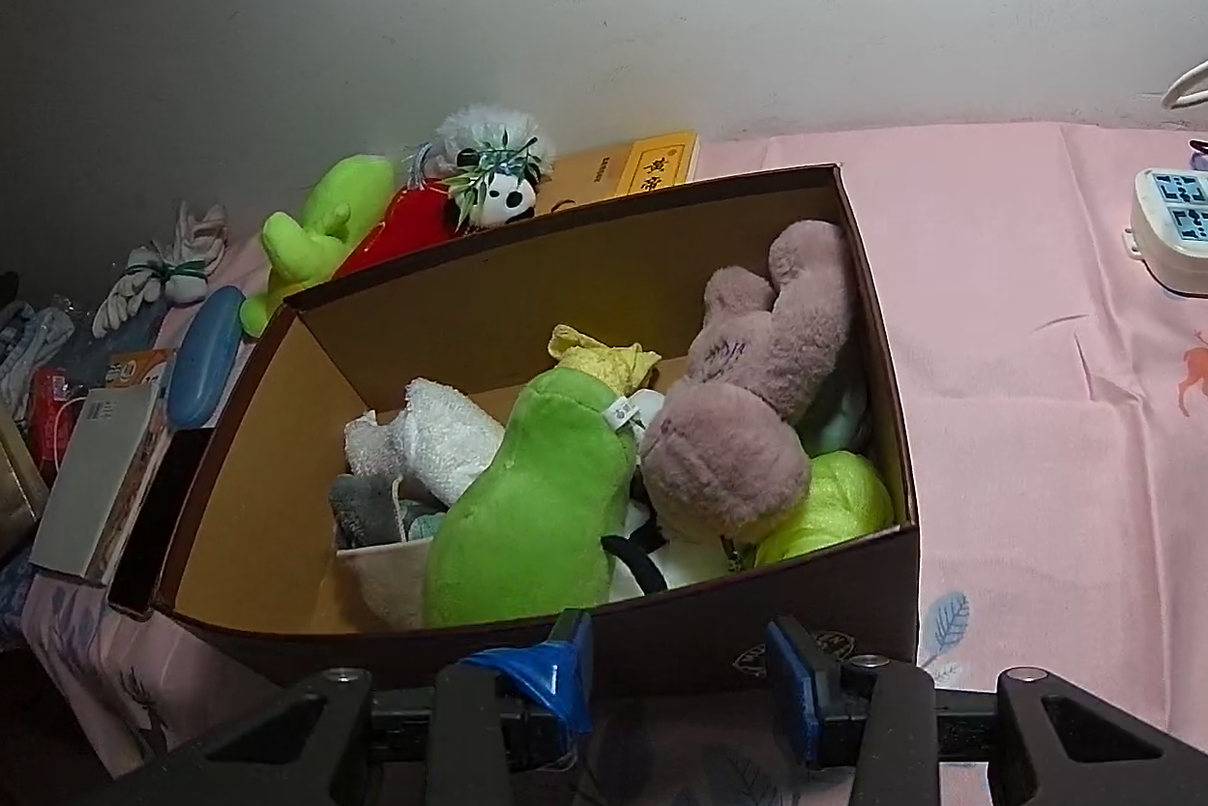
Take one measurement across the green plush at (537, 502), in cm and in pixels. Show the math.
True size ≈ 6.7 cm
Endpoints: (467, 488), (623, 521)
Apparent size = √((623 - 467)² + (521 - 488)²) = 159 px
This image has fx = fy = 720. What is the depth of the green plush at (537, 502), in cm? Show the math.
Distance = focal length × true size / apparent size = 720 × 6.7 / 159 = 30.3 cm
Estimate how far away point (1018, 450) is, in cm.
33.3
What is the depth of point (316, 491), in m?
0.404
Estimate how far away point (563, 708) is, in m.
0.097
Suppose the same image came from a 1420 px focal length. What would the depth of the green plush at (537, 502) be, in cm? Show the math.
Distance = focal length × true size / apparent size = 1420 × 6.7 / 159 = 59.8 cm
